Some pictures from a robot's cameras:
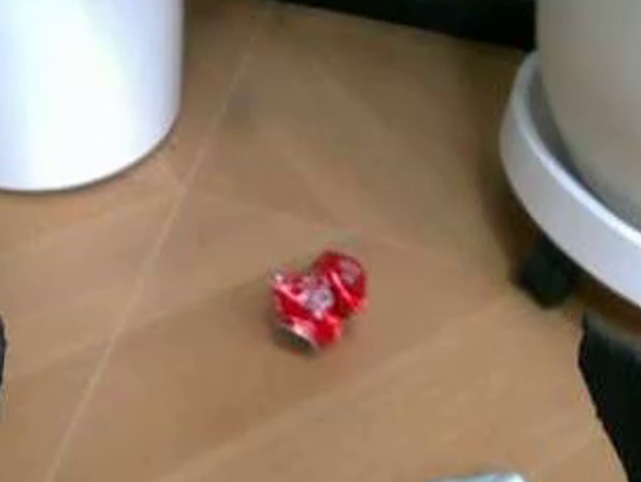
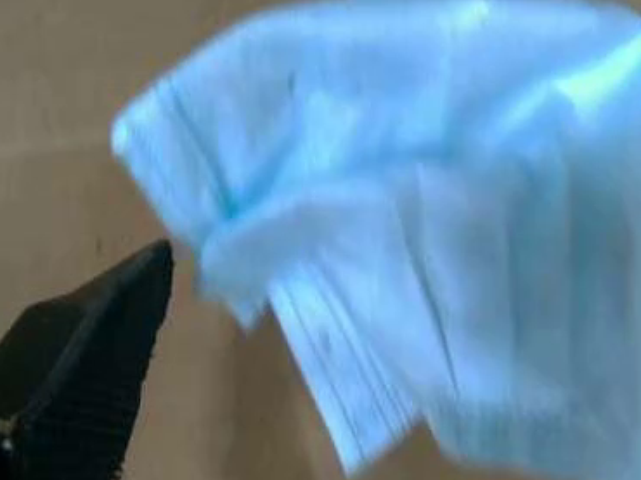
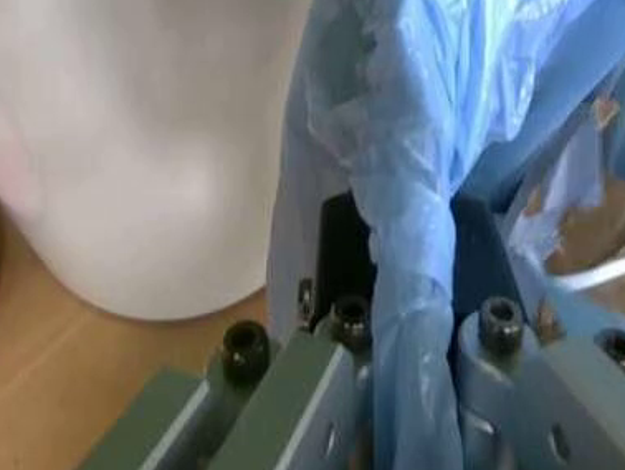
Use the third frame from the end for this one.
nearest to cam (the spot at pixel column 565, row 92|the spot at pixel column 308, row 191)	the spot at pixel column 565, row 92
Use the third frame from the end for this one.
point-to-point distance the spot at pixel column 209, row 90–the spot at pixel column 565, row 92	46 cm
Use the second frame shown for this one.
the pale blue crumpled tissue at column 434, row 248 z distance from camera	13 cm
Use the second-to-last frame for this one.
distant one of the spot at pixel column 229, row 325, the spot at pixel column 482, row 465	the spot at pixel column 229, row 325
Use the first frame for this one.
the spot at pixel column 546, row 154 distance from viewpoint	71 cm
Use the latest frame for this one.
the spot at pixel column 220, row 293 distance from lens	49 cm
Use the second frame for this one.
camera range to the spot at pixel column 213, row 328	16 cm
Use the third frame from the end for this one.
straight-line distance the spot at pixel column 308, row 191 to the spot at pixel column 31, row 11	34 cm
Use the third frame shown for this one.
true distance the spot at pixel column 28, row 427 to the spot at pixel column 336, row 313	46 cm
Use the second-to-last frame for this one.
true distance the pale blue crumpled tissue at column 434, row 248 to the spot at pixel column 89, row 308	7 cm
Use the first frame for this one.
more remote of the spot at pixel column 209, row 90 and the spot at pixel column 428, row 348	the spot at pixel column 209, row 90
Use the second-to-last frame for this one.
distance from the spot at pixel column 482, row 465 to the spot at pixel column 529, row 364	2 cm
